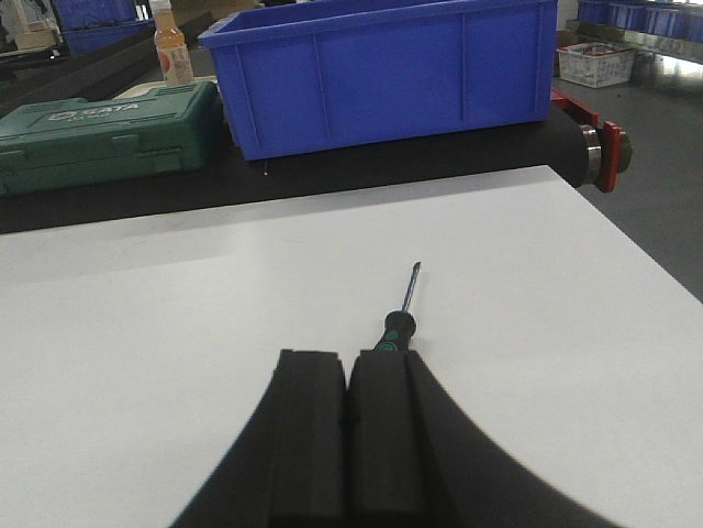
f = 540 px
**Question:** Measure the red roller end cap near (611, 150) to the point at (244, 306), straight line.
**Answer:** In the real scene, the red roller end cap near (611, 150) and the point at (244, 306) are separated by 53.2 centimetres, point to point.

**Question:** What's the distance from my viewpoint to the red roller end cap near (611, 150)?
**Answer:** Relative to the camera, the red roller end cap near (611, 150) sits at a depth of 73.4 centimetres.

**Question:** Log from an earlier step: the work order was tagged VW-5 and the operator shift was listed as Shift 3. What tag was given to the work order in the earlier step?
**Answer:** The work order was tagged VW-5.

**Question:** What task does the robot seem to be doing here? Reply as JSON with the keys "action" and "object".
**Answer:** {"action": "pick up", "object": "screwdriver"}

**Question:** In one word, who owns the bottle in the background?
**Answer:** Unknown

**Question:** From the camera's point of view, is the point at (422, 262) more than 110 centimetres away?
**Answer:** no

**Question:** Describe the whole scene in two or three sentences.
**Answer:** A dark gripper points down over a white work surface, where a screwdriver with a dark handle lies near the jaws. Behind the surface, a large blue bin and a green case rest on a black conveyor-like belt. A bottle with an orange tint and more blue containers can be seen farther back.

